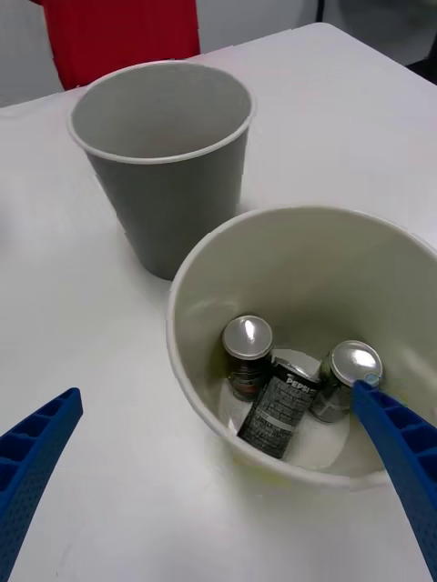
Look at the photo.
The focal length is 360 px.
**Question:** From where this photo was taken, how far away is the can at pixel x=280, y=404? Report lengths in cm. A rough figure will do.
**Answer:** Approximately 33 centimeters

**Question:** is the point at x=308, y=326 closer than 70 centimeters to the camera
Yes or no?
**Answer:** Yes

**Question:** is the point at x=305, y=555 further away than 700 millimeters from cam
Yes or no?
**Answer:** No

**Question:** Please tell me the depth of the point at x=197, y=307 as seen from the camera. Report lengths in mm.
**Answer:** Approximately 304 millimeters

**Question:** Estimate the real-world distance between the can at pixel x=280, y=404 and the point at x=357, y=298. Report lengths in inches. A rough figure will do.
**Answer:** Approximately 5 inches

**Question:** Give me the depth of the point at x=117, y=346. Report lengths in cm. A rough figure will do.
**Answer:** Approximately 49 centimeters

